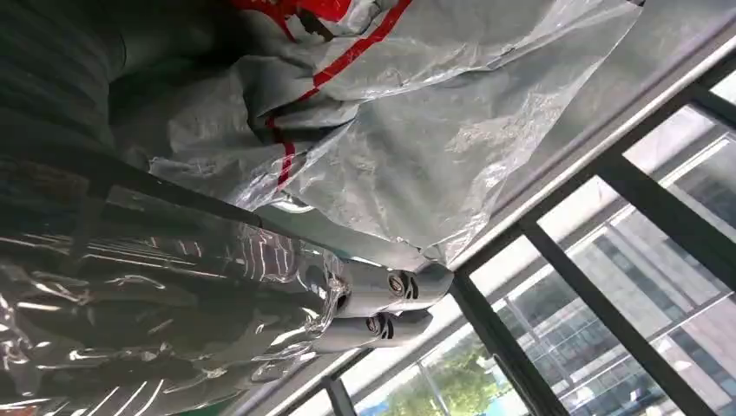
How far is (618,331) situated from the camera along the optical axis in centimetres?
211.8

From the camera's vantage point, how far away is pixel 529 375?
2281 millimetres

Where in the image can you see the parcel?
(416, 130)

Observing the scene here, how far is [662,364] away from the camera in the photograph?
6.472 feet
